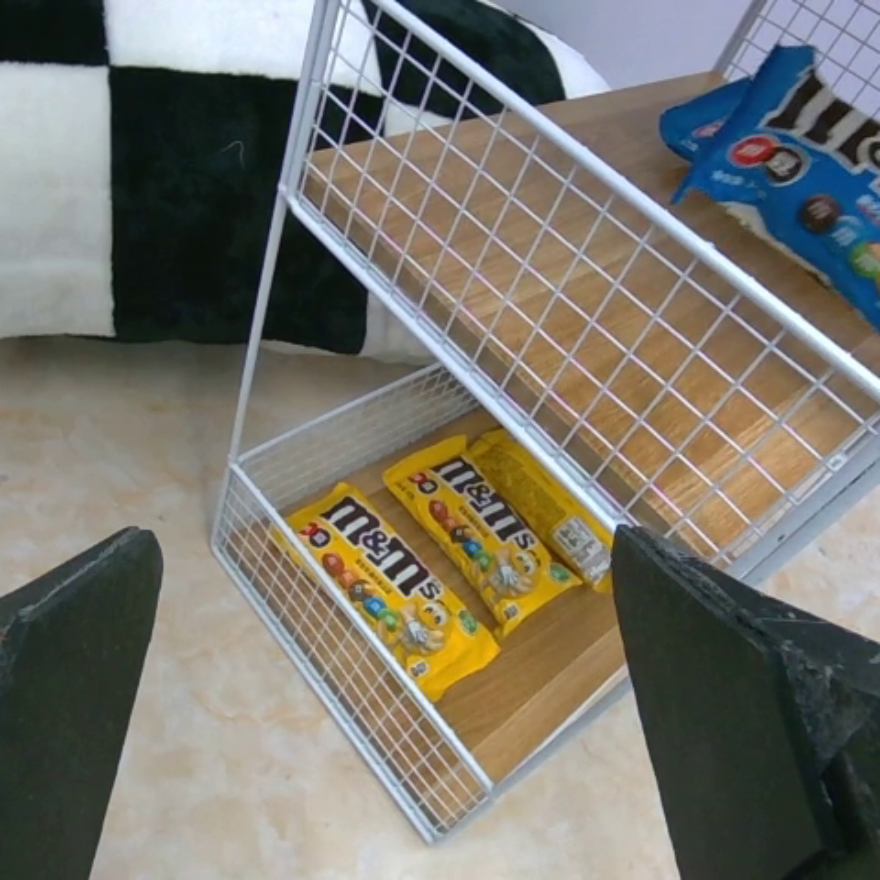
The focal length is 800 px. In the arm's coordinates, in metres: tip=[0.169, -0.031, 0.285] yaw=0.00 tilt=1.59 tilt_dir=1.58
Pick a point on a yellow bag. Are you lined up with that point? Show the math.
Yellow bag: at (439, 486)
Spot straight below the gripper: below the picture
Error right in the picture ~ 0.099 m
Error up in the picture ~ 0.215 m
Picture right, in the arm's axes = (cos(yaw), sin(yaw)) = (cos(0.00), sin(0.00)) = (1.000, 0.000)
Picture up, in the arm's axes = (-sin(yaw), cos(yaw)) = (0.000, 1.000)
Move = error right * picture right + error up * picture up = 0.099 * (1.000, 0.000) + 0.215 * (0.000, 1.000) = (0.099, 0.215) m
Target = tip + move = (0.169, -0.031) + (0.099, 0.215) = (0.268, 0.184) m
Length of the move = sqrt(0.099**2 + 0.215**2) = 0.237 m
Lined up (within 0.02 m)? 0.237 >= 0.02, so no
